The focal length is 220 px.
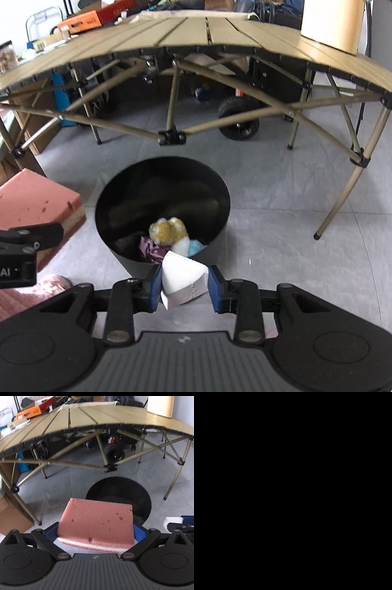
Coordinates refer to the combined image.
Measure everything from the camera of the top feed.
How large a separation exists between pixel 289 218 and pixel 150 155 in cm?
55.4

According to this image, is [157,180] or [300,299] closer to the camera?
[300,299]

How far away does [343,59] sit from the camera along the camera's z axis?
0.251 meters

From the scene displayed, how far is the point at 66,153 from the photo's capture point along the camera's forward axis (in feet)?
2.946

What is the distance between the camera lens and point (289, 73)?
0.620m

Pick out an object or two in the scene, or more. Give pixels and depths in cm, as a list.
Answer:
- folded white paper tissue (183,283): 13.1 cm
- purple scrap (151,251): 50.8 cm
- yellow-and-white crumpled wad (168,231): 49.0 cm
- bin (161,211): 54.7 cm
- tan slatted folding bench (213,36): 24.8 cm

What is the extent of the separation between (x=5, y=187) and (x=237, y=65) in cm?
80.1

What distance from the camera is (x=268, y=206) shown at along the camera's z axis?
2.250 ft

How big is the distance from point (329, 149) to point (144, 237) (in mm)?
890

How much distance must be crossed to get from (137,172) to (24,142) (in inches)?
14.19

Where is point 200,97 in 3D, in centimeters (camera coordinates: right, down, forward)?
(2.8, -53.0, 112.6)

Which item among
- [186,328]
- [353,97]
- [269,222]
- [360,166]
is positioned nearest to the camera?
[353,97]

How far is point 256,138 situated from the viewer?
0.921 metres

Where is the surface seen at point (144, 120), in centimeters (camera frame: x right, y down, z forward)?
(-24.4, -37.3, 103.1)

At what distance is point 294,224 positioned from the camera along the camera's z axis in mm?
641

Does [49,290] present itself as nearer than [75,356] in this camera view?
No

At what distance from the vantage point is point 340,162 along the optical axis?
84.2cm

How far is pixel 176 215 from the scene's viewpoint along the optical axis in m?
0.553
